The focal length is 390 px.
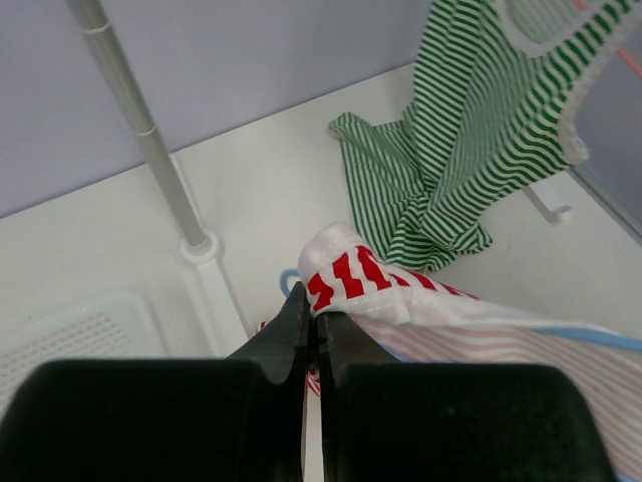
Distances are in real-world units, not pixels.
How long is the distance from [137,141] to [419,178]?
1.394ft

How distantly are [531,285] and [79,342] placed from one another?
59.4cm

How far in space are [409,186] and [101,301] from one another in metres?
0.460

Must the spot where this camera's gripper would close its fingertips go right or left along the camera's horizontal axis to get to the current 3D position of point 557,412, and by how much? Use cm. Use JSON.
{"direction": "right", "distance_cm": 2.1}

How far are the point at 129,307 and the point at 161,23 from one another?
1.155 ft

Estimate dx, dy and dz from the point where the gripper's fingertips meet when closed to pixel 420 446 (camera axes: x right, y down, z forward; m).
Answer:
(0.011, 0.000, -0.112)

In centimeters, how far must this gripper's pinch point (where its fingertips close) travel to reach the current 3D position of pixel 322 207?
47.1

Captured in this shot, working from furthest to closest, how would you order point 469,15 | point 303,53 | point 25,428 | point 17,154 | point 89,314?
point 303,53 > point 17,154 > point 469,15 > point 89,314 > point 25,428

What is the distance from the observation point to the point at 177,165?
636 mm

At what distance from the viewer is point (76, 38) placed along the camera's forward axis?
1.488 feet

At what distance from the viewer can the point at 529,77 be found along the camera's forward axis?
39.3 cm

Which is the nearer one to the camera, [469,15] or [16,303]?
[469,15]

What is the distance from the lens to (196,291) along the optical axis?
21.58 inches

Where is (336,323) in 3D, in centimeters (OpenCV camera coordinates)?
(0.4, 2.1, 10.5)

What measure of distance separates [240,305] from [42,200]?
0.375 m

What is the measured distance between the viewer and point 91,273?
1.846 feet

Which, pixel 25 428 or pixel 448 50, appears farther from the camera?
pixel 448 50

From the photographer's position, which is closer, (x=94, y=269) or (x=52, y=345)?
(x=52, y=345)

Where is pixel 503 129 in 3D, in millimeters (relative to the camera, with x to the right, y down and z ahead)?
(197, -126, 424)

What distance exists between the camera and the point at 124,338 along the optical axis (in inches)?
19.04

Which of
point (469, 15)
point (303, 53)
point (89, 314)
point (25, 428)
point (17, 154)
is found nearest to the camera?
point (25, 428)

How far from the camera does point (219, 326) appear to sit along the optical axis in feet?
1.671

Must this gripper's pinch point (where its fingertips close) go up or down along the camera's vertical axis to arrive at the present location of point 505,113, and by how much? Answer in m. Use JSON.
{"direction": "up", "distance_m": 0.163}

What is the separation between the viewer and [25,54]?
0.443 meters

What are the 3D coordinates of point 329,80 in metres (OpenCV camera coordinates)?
(0.013, -0.297, 0.707)

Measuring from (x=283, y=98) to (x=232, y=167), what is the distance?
6.18 inches

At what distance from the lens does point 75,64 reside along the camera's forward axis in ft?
1.563
